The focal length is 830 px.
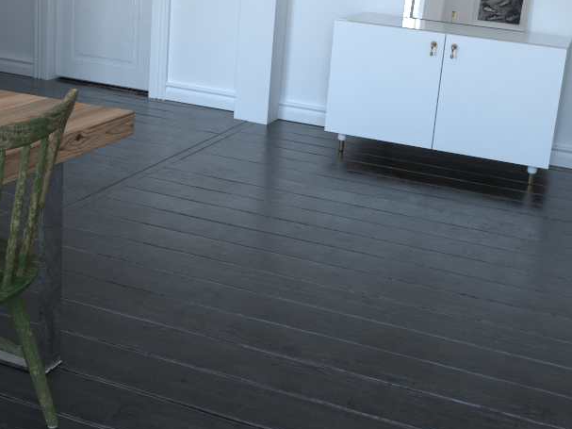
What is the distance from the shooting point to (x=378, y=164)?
442cm

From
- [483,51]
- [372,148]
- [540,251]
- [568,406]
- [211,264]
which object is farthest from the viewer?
[372,148]

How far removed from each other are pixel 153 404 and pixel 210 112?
322 centimetres

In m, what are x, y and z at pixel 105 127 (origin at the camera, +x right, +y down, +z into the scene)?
(-0.44, -0.21, 2.04)

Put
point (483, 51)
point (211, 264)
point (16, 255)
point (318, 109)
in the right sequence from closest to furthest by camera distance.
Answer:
point (16, 255), point (211, 264), point (483, 51), point (318, 109)

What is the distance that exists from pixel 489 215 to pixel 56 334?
85.0 inches

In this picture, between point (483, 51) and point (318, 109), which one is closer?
point (483, 51)

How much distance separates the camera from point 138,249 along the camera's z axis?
3133 mm

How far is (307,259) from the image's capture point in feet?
10.3

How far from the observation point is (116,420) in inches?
84.1

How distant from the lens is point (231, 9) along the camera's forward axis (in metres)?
5.12

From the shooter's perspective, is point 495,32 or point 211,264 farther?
point 495,32

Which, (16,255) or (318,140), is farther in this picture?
(318,140)

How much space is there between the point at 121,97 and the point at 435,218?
102 inches

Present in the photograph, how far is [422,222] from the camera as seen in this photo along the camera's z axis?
11.9 feet

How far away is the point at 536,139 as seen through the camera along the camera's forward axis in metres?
4.12

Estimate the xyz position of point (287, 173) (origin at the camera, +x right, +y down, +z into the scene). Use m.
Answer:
(0.01, -0.20, 4.14)

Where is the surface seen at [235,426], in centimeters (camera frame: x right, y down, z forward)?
(-13, 53, 215)

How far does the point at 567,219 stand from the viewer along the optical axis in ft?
12.5

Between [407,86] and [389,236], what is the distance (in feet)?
3.78

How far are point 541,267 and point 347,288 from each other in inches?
33.3

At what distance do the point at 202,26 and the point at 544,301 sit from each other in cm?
309

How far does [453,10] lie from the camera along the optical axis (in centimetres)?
458
